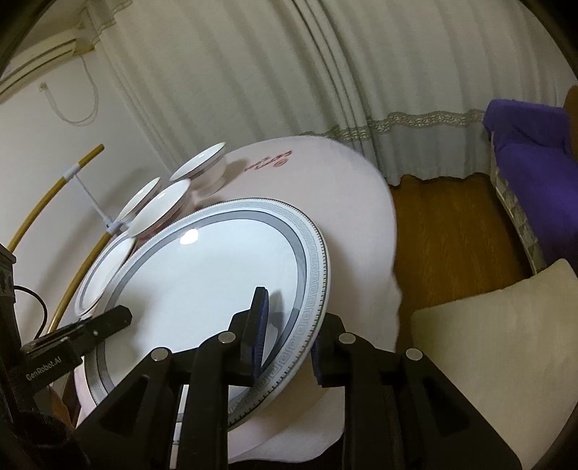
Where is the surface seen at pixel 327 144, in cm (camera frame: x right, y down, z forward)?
(7.1, -15.1, 33.0)

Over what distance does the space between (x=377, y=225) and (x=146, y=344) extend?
0.749 feet

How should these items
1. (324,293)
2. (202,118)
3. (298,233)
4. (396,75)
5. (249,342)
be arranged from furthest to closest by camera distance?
(202,118), (396,75), (298,233), (324,293), (249,342)

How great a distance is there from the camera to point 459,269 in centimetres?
74.3

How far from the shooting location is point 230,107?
111.4 cm

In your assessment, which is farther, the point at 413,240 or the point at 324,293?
the point at 413,240

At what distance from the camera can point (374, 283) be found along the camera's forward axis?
143 mm

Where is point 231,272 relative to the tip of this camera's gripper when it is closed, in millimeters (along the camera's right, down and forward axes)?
(-42, -10, 43)

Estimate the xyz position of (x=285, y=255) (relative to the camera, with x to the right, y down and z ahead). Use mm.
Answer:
(2, 10, 141)

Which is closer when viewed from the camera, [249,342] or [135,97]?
[249,342]

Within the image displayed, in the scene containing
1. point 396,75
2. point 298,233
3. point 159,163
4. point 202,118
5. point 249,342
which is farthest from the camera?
point 159,163

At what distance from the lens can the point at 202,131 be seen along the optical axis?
1.290 m

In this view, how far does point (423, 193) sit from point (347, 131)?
0.574 meters

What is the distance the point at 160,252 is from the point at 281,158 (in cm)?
24.3

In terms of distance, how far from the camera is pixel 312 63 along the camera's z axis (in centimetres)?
81.9

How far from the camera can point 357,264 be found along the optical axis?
0.159 meters

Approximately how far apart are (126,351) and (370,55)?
1.219m

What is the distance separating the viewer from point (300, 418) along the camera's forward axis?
98 mm

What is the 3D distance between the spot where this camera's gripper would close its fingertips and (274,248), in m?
0.039

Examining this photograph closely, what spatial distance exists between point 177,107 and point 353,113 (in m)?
1.101

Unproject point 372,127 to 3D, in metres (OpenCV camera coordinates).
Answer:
(0.465, -0.580, 0.984)

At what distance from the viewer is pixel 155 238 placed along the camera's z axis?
22.1 cm

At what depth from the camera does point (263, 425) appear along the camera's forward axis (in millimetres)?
99

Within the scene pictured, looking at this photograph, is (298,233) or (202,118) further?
(202,118)

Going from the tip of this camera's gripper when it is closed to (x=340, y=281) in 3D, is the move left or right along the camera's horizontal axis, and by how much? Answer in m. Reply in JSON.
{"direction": "right", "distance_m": 0.040}

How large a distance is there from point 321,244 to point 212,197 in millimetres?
283

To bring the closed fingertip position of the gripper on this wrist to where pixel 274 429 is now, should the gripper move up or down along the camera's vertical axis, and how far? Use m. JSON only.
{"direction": "down", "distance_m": 0.076}
